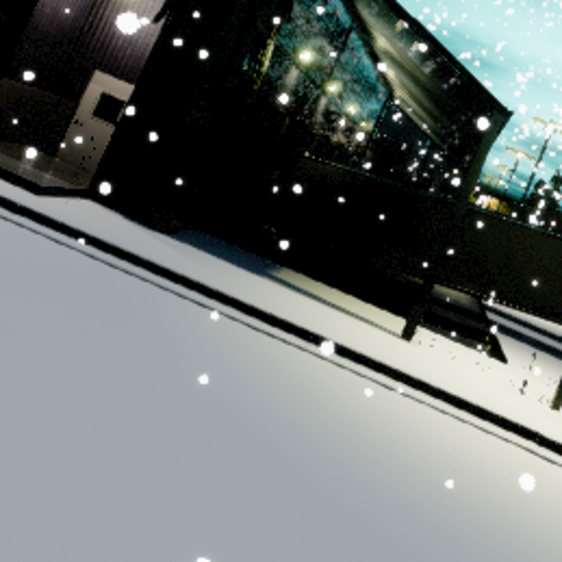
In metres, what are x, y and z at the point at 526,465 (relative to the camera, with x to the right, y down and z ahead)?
(3.83, 2.76, 10.97)

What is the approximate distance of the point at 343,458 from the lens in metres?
8.57

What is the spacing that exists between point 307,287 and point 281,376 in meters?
6.21

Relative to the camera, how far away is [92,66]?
1838cm

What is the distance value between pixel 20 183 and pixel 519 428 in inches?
414

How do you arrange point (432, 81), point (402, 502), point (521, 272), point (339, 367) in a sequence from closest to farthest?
point (402, 502) → point (339, 367) → point (432, 81) → point (521, 272)

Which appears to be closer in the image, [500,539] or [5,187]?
[500,539]

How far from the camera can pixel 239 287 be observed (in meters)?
13.8

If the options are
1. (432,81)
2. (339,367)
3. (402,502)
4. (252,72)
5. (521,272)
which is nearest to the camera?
(402,502)

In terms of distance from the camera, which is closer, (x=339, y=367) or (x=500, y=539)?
(x=500, y=539)

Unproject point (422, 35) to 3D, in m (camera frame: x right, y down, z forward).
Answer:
(3.10, -5.39, 14.32)

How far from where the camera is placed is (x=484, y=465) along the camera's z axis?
33.6 feet

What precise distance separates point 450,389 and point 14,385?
24.5ft

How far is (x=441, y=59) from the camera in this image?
47.6 feet

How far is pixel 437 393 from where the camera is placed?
40.5 ft

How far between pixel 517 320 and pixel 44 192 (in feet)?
67.3

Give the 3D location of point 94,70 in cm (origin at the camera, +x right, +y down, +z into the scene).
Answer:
(-479, -561, 1850)

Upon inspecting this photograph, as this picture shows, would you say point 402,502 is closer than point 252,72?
Yes

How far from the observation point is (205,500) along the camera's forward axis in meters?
6.58

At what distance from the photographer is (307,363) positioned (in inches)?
461

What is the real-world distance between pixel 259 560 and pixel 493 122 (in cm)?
1098

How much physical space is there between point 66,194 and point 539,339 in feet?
57.1

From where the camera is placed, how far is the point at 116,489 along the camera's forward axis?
6.26 meters
